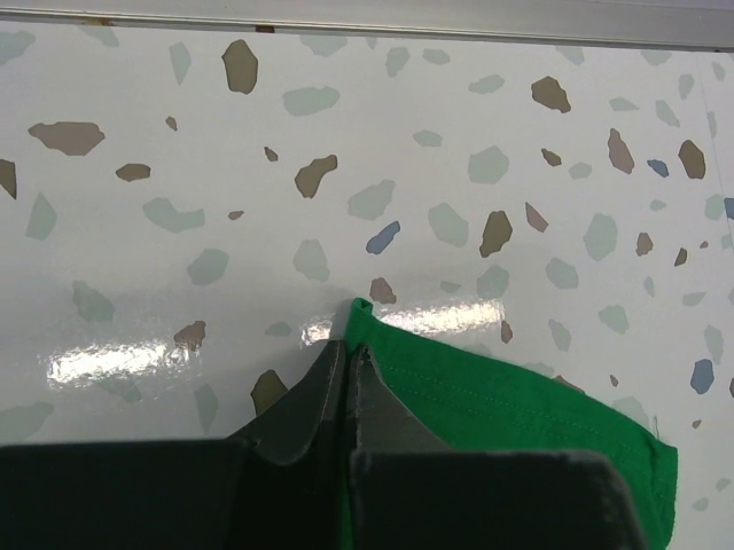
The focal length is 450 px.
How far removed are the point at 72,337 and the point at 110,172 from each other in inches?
2.13

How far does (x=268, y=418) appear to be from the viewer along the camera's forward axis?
0.085 metres

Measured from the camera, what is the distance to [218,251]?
0.494 ft

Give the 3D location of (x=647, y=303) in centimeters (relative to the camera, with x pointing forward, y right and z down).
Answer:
(19.0, 11.7, 1.0)

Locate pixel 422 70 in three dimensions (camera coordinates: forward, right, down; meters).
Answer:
(0.176, 0.019, -0.083)

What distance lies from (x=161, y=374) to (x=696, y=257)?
0.224m

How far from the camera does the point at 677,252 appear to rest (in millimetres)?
197

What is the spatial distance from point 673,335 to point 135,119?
227 millimetres

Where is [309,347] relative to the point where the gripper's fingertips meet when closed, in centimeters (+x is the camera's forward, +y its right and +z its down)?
(0.6, -1.4, -0.1)

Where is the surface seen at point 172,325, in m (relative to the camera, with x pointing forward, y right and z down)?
(0.144, -0.065, 0.015)

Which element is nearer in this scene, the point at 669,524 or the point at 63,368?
the point at 63,368

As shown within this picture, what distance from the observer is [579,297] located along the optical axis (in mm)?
182

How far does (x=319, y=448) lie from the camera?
0.232ft

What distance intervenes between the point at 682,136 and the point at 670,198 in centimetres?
3.2

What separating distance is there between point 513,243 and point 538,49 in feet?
0.285

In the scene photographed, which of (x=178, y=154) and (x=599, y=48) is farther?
(x=599, y=48)

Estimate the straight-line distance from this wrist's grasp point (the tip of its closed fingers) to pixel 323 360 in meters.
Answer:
0.025

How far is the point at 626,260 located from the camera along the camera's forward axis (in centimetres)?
19.0

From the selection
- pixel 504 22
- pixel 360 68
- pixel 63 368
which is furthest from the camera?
pixel 504 22

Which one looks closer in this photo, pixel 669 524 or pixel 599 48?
pixel 669 524

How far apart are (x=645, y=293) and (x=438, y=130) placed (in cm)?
11.3

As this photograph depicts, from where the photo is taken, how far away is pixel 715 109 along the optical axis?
0.695 ft

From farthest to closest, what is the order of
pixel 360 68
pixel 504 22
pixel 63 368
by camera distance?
pixel 504 22
pixel 360 68
pixel 63 368

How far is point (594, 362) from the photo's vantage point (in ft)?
0.591

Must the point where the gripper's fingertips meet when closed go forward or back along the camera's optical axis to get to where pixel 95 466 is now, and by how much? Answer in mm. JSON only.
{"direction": "back", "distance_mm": 116}

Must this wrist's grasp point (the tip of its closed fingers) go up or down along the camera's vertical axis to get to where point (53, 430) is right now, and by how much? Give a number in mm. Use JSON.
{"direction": "down", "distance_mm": 21}

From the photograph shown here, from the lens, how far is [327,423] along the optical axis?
0.083 m
